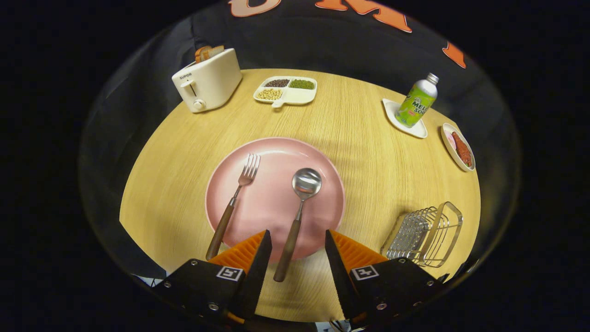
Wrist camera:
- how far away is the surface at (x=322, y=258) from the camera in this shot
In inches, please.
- Estimated at 7.6 in.
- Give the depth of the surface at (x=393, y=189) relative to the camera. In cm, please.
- It's 24.0 cm away.
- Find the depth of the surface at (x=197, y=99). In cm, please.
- 27.3 cm, roughly.
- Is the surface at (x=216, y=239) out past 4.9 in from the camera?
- Yep.
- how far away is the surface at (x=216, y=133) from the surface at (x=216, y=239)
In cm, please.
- Close to 25.8 cm.
